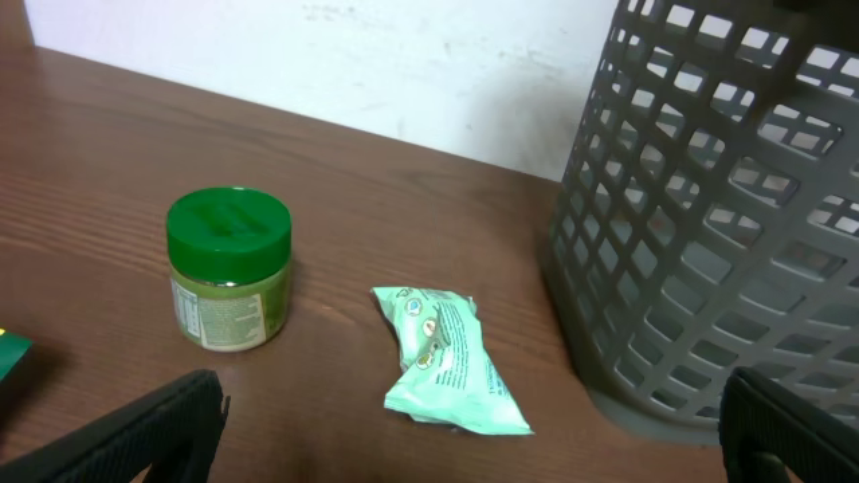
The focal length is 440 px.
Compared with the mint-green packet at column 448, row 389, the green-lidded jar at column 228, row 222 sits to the left in the photo.
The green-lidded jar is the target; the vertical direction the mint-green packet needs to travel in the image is up.
